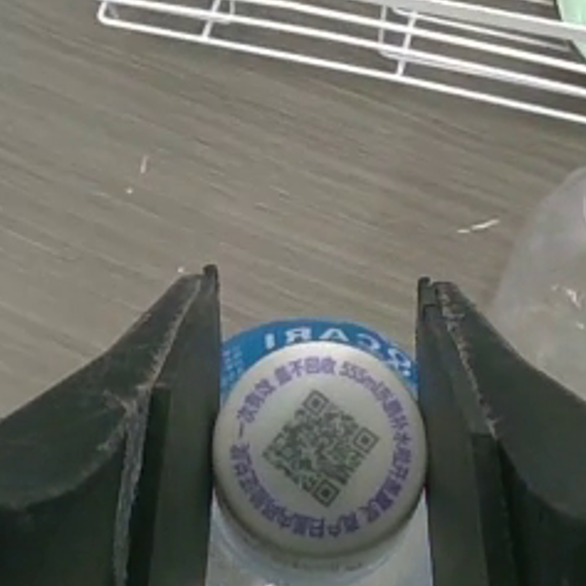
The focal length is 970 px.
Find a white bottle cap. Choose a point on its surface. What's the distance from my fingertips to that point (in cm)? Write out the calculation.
Where the fingertips would meet: pixel (324, 309), depth ≈ 14.9 cm
White bottle cap: pixel (320, 438), depth ≈ 13.4 cm
Forward = object depth - fingertip depth = 13.4 - 14.9 = -1.5 cm
Right of the fingertips ≈ 0.0 cm
Down from the fingertips ≈ 1.6 cm
Straight-line distance = sqrt(forward^2 + right^2 + down^2) = sqrt((-1.5)^2 + 0.0^2 + 1.6^2) = 2.2 cm
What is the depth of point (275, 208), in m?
0.525
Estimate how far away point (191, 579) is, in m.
0.113
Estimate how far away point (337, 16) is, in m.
0.530
